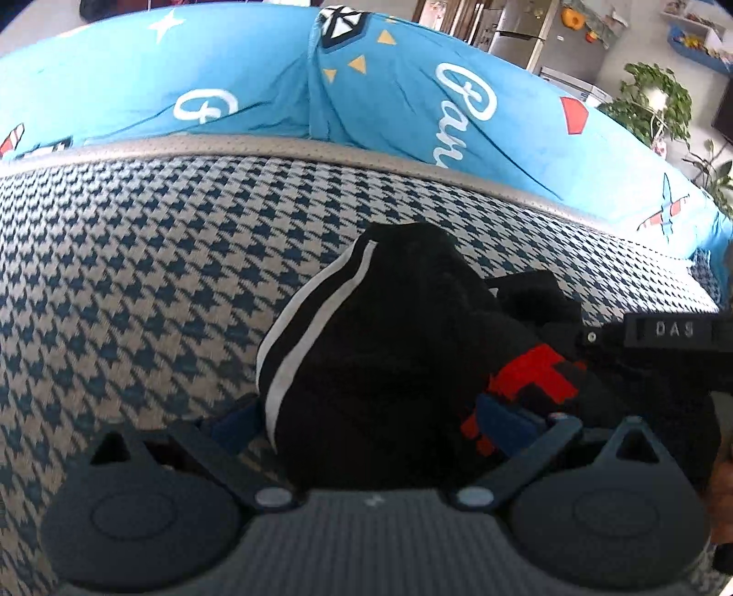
3D distance between point column 410, row 45 and point column 456, row 30 (cm):
433
d(point column 572, row 288, point column 500, row 65) (cm):
28
greater camera distance (point column 456, row 30, point column 410, row 45):
point column 456, row 30
point column 500, row 65 depth (from camera) (cm):
31
point column 297, row 263 camera distance (cm):
22
distance from camera to point column 572, row 288 (cm):
28
camera-to-point column 301, row 170 distance (cm):
30
